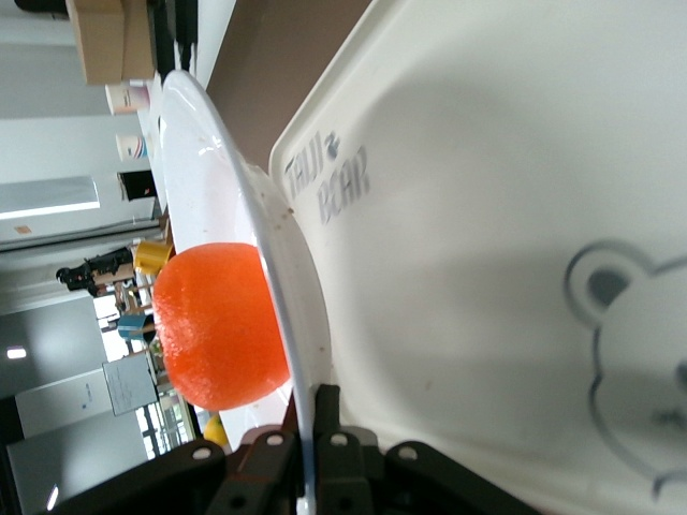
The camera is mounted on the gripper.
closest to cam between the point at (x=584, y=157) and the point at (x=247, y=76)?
point at (x=584, y=157)
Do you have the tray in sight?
yep
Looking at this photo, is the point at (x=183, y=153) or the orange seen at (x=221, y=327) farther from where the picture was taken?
point at (x=183, y=153)
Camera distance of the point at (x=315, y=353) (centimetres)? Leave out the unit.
15.4
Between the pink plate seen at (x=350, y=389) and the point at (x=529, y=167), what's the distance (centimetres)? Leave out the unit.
not visible
